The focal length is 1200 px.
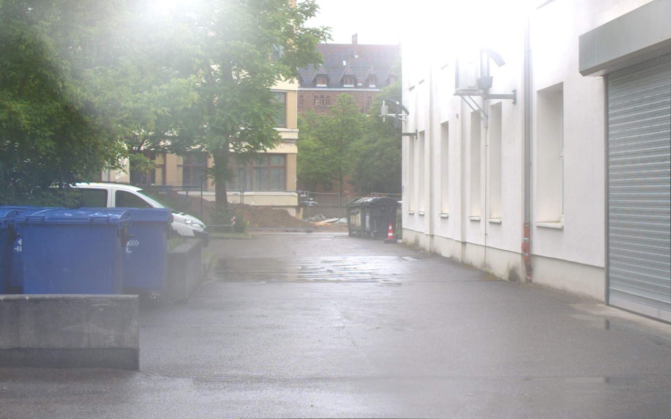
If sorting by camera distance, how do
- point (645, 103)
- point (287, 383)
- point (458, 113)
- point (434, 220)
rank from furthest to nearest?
point (434, 220) → point (458, 113) → point (645, 103) → point (287, 383)

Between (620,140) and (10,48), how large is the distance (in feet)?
31.0

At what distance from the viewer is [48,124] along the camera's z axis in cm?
1843

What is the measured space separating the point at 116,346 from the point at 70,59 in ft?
37.6

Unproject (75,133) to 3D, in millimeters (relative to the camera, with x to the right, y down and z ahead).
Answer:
(-4571, -1257, 21253)

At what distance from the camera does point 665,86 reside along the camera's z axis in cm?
1454

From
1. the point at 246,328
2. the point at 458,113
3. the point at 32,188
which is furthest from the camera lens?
the point at 458,113

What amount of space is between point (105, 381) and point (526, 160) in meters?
13.8

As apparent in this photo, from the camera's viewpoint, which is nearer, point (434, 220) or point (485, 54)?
point (485, 54)

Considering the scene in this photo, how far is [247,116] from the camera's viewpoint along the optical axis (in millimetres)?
45963

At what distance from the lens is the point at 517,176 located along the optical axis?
2232 cm

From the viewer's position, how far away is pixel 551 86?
20.4m

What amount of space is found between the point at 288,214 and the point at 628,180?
5215 cm

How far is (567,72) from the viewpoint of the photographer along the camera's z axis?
1927 cm

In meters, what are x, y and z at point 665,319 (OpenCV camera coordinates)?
(4.08, 1.39, 14.67)

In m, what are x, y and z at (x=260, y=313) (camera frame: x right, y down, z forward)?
(-0.96, 1.40, 15.66)

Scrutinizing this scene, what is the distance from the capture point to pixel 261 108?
45739 mm

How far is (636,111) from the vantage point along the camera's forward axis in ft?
51.8

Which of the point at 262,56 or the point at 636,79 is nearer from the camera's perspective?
the point at 636,79

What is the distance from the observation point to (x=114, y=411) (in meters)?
9.02

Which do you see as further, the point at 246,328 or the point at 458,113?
the point at 458,113

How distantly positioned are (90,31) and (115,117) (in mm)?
1735

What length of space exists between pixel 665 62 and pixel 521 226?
7.67 metres
